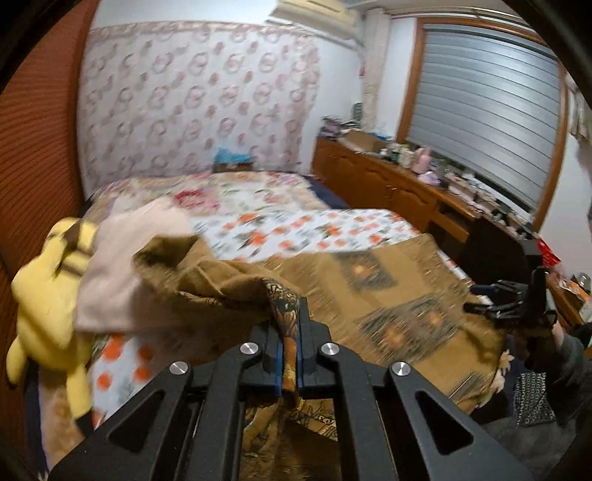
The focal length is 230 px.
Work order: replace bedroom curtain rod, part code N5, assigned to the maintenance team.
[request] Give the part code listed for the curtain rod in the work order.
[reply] Part code N5
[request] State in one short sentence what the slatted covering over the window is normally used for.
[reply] It is used to block or control light coming through the window.
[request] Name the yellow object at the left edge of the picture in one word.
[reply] Plushie
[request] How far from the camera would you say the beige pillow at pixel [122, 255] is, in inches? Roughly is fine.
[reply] The camera is 9 inches from the beige pillow at pixel [122, 255].
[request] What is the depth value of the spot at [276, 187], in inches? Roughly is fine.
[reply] The depth is 53 inches.
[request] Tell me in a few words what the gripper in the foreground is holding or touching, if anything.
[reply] A brown patterned cloth
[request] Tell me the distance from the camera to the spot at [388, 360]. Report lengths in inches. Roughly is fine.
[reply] Looks like 9 inches.
